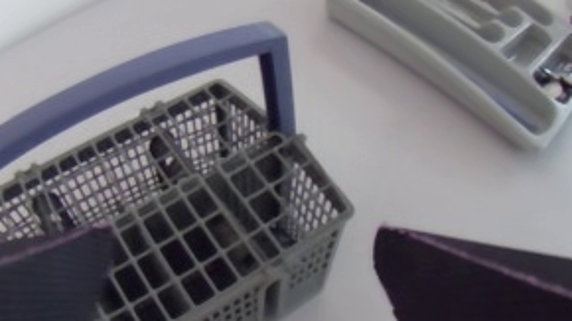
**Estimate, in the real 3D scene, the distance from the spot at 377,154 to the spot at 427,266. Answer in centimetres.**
36 cm

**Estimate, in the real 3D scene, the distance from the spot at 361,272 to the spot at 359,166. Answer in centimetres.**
11 cm

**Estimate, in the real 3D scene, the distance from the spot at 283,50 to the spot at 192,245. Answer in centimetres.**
12 cm

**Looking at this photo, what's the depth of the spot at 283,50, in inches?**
9 in

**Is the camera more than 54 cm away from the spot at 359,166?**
no

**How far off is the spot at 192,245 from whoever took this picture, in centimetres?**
25 cm

